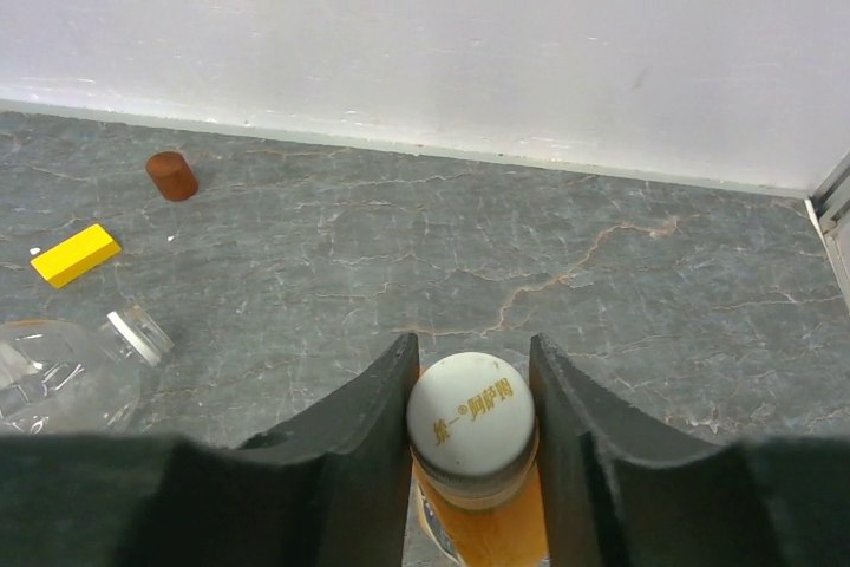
Q: Which way — right or left — should the gripper move to back off from the yellow block at (87, 247)?
[A] left
[B] right
A: [B]
Q: To get the small dark brown cylinder over to the small round white plastic cap at (470, 408), would it have to go right or left in the image?
[A] right
[B] left
A: [A]
Q: In the image, is the yellow block at (87, 247) up or down from the small round white plastic cap at (470, 408)?
[A] down
[B] up
A: [B]
Q: Does a forward move of 30 centimeters take the gripper's fingertips past the yellow block at (87, 247)?
[A] No
[B] Yes
A: [B]
